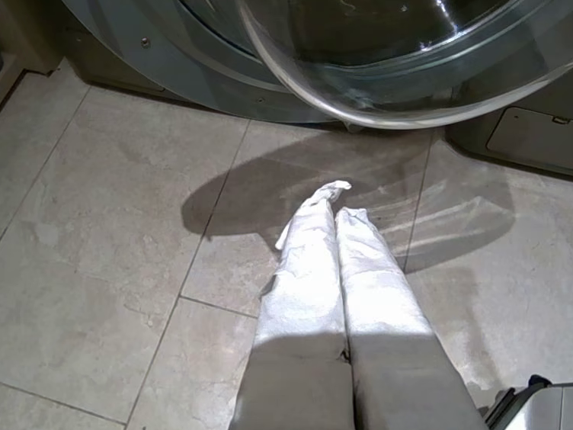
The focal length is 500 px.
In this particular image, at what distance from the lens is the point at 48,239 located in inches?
34.77

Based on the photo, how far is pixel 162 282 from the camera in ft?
2.744

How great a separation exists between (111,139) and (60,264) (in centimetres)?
27.0

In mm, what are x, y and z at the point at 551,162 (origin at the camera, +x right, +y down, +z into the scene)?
(457, -91, 862)

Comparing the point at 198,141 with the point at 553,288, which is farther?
the point at 198,141

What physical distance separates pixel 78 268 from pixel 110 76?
1.257ft

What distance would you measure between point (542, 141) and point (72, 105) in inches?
35.04

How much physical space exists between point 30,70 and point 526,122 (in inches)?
38.61

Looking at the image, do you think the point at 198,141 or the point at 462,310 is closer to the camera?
the point at 462,310

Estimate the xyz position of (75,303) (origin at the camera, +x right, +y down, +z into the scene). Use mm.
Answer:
(-355, 149, 825)

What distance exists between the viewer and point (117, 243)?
2.869 ft

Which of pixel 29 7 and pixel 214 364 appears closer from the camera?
pixel 214 364

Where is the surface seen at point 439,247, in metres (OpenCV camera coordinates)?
(0.260, 0.056, 0.847)

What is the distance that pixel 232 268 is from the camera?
844 mm

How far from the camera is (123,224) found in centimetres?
89.3

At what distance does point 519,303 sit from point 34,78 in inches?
41.07

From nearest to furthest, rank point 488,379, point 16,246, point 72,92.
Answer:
1. point 488,379
2. point 16,246
3. point 72,92

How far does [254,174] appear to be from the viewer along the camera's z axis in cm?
93.2

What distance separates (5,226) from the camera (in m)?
0.898

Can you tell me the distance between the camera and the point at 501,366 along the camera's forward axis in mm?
749

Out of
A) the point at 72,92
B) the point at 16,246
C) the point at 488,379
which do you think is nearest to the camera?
the point at 488,379

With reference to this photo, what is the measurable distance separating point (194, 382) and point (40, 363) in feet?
0.836

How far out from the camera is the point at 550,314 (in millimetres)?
783
